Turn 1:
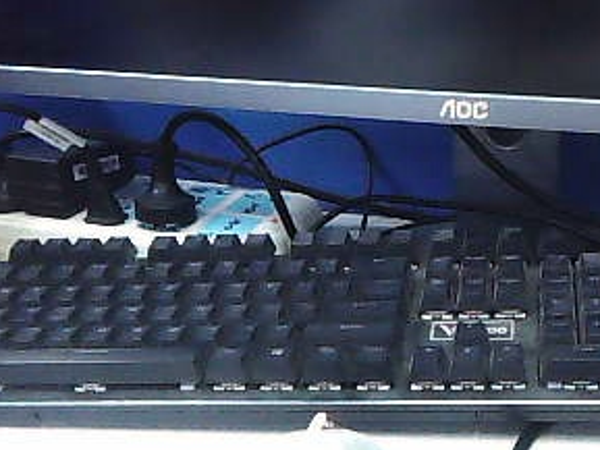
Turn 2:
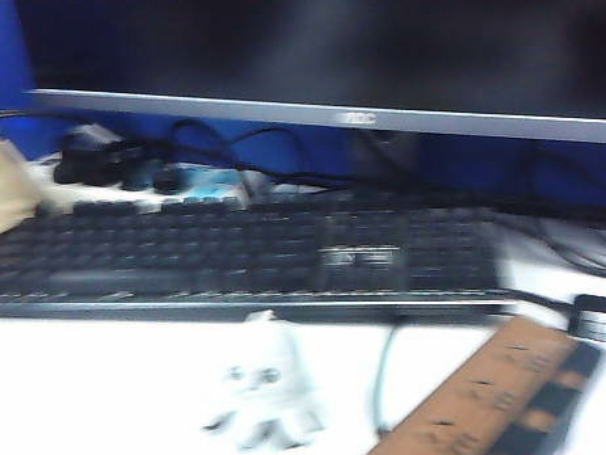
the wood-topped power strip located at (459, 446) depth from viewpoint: 30.5 centimetres
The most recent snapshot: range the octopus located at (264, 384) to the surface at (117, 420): 11.0 centimetres
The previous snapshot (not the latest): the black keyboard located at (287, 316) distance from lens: 49.0 centimetres
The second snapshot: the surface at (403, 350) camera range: 42.8 centimetres
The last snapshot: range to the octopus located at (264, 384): 34.9 centimetres
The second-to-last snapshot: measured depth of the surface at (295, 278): 51.6 centimetres
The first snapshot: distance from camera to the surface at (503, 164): 55.4 centimetres
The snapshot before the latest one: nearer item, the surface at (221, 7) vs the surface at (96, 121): The surface at (221, 7)
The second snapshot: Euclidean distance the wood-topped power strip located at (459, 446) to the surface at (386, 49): 27.4 centimetres
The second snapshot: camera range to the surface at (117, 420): 38.9 centimetres
